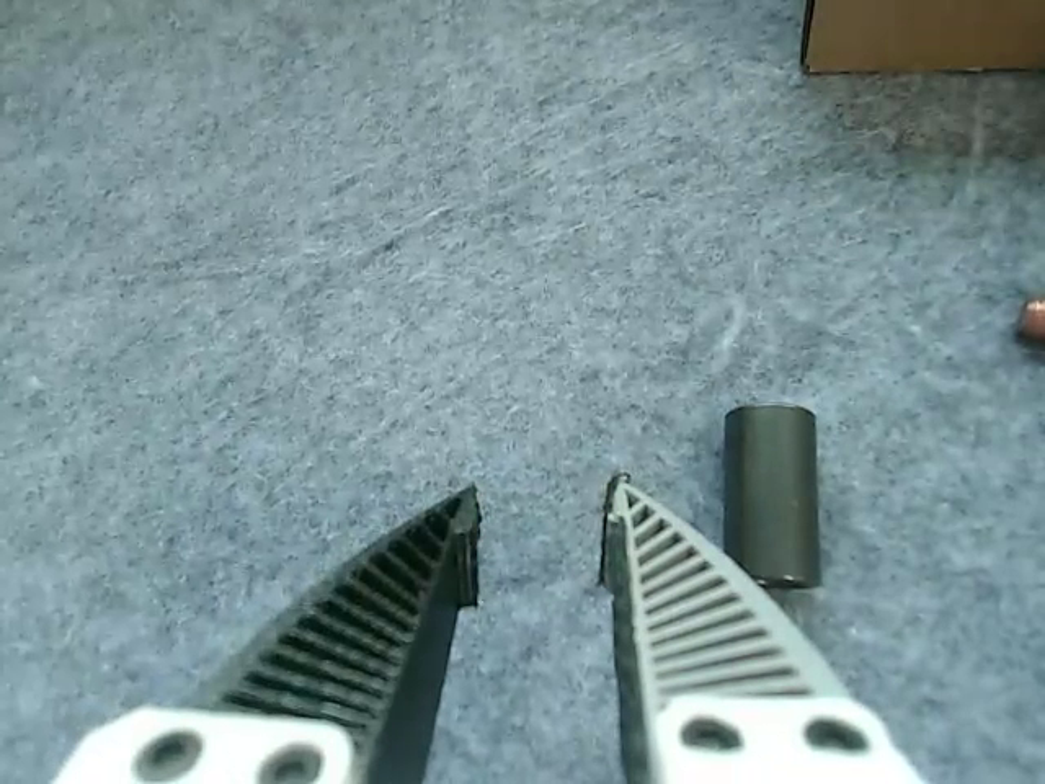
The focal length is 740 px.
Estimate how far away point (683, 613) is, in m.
0.096
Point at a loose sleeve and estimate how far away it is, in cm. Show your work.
Location: (771, 495)
Edge pixels: (772, 405), (772, 587)
Apparent size = 587 - 405 = 182 px
Real size ≈ 3.4 cm
Distance = focal length * real size / apparent size = 740 * 3.4 / 182 = 13.8 cm
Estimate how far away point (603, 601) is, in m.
0.153
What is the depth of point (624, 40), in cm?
20.4
